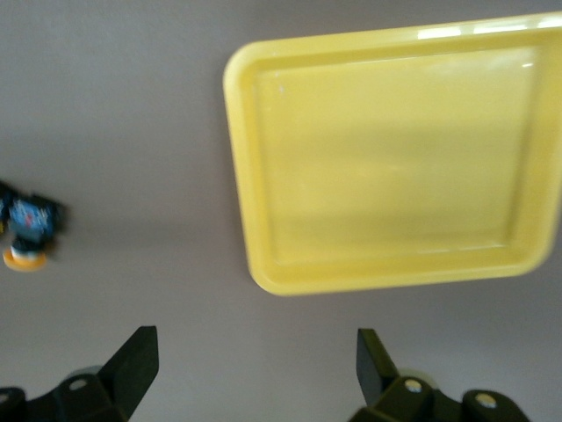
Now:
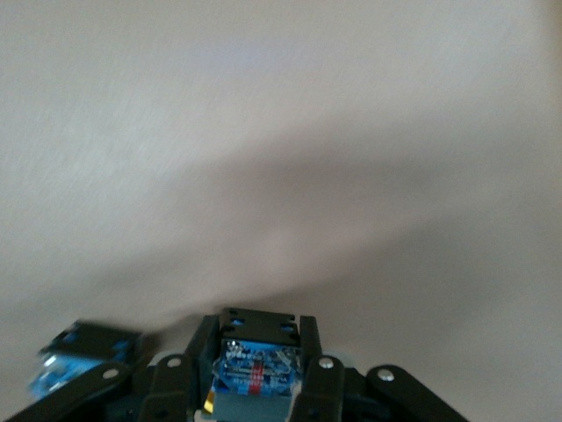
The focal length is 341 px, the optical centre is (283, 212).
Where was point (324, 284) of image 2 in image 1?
[97, 190]
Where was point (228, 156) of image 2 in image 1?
[59, 122]
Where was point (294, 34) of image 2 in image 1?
[94, 79]
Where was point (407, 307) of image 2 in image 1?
[134, 212]
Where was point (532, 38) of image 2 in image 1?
[202, 112]
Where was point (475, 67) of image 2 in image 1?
[175, 117]
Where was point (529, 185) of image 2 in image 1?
[195, 176]
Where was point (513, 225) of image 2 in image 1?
[186, 191]
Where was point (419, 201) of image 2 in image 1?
[143, 167]
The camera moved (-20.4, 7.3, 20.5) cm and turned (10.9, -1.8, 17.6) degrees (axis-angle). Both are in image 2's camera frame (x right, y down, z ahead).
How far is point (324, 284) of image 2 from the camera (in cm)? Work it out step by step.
Same point in image 1: (97, 190)
Lens distortion: small
Corrected for the turn = (97, 190) rotated by (-10.9, 1.8, -17.6) degrees = (119, 310)
Disparity in x = 119 - 324 = -205 px
Pixels from centre = 119 - 283 = -164 px
Depth = (focal length * move right - pixels from centre * move ahead) / disparity = (341 * (-20.4) - (-164) * 20.5) / (-205) = (-6956.4 - (-3362)) / (-205) = -3594.4 / (-205) = 17.5 cm
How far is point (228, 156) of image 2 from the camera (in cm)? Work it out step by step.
Same point in image 1: (59, 122)
Lens distortion: small
Corrected for the turn = (59, 122) rotated by (-10.9, 1.8, -17.6) degrees = (70, 256)
Disparity in x = 70 - 228 = -158 px
Pixels from centre = 70 - 283 = -213 px
Depth = (focal length * move right - pixels from centre * move ahead) / disparity = (341 * (-20.4) - (-213) * 20.5) / (-158) = (-6956.4 - (-4366.5)) / (-158) = -2589.9 / (-158) = 16.4 cm
